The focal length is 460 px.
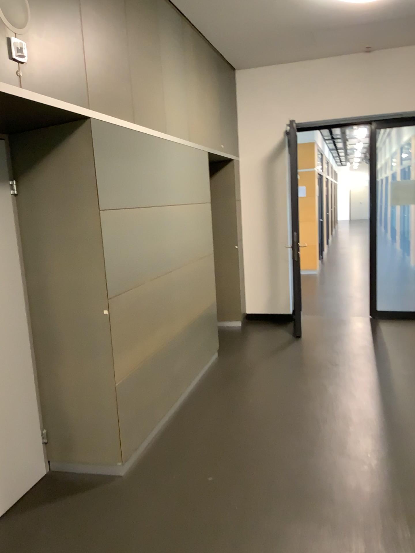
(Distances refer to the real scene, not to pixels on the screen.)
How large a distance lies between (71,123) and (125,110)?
49 cm

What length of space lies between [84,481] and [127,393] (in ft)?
1.84

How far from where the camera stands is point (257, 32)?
4.32 meters

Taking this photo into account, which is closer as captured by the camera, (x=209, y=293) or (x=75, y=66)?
(x=75, y=66)

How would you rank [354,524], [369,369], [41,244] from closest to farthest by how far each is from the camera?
[354,524]
[41,244]
[369,369]

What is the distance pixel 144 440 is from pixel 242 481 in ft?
2.56

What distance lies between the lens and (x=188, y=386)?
394cm

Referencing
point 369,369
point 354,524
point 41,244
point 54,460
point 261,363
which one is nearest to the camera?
point 354,524

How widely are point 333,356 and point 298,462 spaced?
6.17ft

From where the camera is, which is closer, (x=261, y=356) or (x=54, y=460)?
(x=54, y=460)

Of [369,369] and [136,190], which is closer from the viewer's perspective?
[136,190]

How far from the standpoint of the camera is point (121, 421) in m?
2.77

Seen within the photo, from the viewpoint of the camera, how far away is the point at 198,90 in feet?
14.3

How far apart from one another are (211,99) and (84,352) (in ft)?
10.5

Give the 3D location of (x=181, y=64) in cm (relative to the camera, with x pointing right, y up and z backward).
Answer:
(-21, 174, -390)

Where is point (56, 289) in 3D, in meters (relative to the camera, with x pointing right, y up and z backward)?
(-0.87, -0.11, -2.68)

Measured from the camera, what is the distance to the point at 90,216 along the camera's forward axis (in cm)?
256

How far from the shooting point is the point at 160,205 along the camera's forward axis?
3.40 metres

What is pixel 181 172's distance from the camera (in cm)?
387

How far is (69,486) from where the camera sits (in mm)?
2691

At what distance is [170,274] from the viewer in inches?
142

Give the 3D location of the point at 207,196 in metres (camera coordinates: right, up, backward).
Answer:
(0.01, 0.74, -4.61)

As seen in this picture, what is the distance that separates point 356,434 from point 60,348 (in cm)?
200
